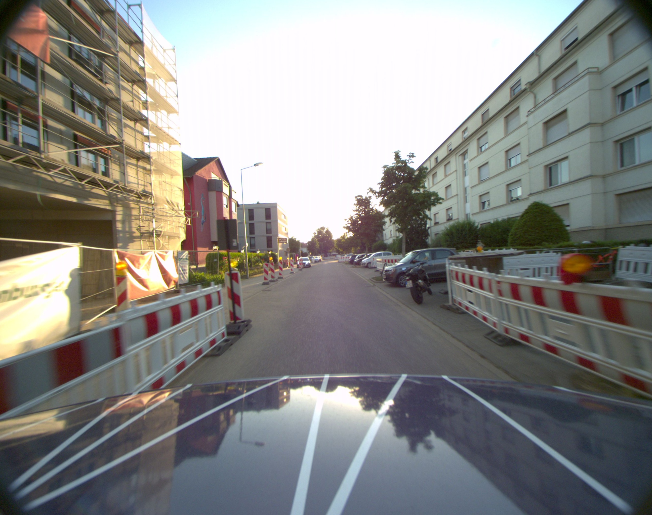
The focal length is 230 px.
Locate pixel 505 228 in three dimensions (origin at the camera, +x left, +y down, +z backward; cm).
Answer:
(-1319, -236, -1695)

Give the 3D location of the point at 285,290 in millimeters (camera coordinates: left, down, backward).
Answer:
(2101, 1520, -11397)

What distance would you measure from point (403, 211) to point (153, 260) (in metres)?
11.4

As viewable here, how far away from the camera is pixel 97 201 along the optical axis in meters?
10.5

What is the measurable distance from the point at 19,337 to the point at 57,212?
11.2 meters

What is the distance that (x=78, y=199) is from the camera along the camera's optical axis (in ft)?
32.1

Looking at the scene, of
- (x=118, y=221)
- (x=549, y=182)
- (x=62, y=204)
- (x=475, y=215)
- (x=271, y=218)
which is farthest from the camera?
(x=271, y=218)

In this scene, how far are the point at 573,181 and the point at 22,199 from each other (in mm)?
27319

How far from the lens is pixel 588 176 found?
44.3 ft

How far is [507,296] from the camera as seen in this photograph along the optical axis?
3.32 meters

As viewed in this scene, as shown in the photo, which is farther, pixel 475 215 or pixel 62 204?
pixel 475 215

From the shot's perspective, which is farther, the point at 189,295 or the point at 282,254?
the point at 282,254

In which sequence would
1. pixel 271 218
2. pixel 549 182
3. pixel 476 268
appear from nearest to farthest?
pixel 476 268 → pixel 549 182 → pixel 271 218

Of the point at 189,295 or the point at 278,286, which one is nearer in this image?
the point at 189,295

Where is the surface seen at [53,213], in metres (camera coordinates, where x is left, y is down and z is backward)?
(12.72, -2.16, -10.65)

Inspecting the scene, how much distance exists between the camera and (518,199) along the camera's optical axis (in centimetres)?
1949

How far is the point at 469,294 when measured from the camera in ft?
15.2

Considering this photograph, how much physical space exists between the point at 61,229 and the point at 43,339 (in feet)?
41.6

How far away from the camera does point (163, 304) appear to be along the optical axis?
9.03m

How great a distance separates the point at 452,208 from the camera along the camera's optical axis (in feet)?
99.4

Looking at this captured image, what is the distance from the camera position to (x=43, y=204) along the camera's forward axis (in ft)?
30.2

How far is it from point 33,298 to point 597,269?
599 inches

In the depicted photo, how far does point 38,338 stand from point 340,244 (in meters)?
54.9
